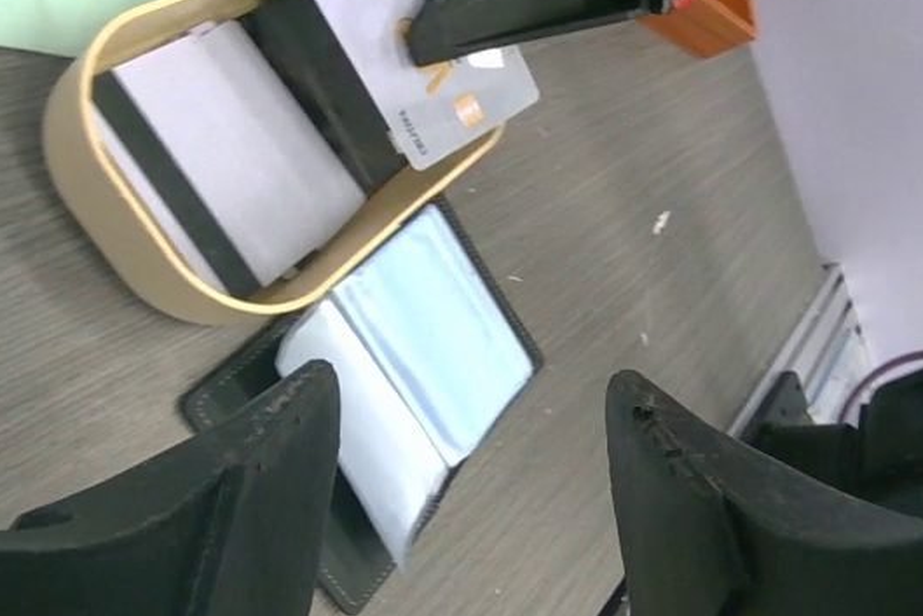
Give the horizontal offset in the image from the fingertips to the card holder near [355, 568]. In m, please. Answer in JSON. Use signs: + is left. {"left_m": 0.044}
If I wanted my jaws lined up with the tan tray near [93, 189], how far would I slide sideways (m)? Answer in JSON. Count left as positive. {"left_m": 0.107}
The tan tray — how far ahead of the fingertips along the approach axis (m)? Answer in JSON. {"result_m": 0.074}
